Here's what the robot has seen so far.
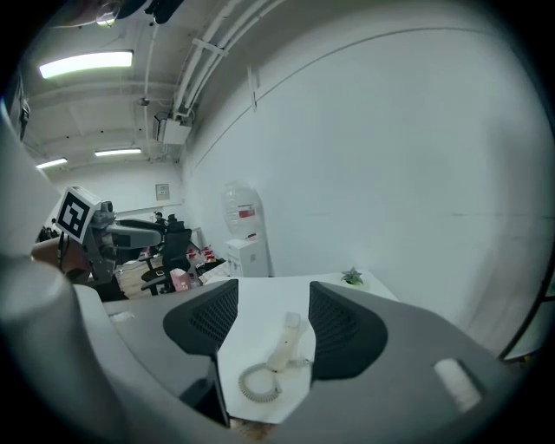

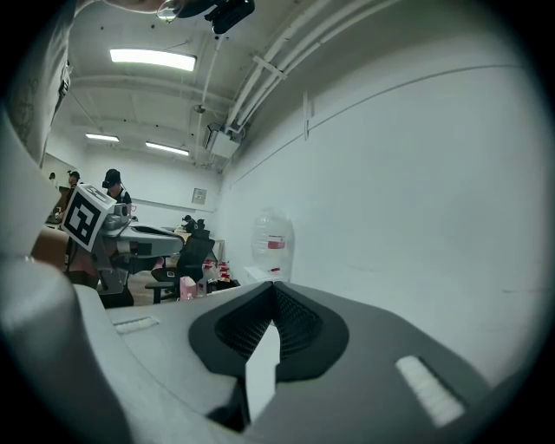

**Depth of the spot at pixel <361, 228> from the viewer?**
60.9 cm

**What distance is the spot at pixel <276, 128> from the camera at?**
162.4 cm

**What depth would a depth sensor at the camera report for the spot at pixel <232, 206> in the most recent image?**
280.7 cm

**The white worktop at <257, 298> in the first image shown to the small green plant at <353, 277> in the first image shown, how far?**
41.3 cm

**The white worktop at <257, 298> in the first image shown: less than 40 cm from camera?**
No

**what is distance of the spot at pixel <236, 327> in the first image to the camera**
36.2 cm

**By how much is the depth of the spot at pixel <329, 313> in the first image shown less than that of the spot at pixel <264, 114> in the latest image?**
202.9 cm

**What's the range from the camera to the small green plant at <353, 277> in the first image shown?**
46.3 cm

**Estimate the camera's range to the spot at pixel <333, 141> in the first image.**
63.2 cm

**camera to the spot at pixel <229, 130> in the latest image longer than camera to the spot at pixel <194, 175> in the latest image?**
No

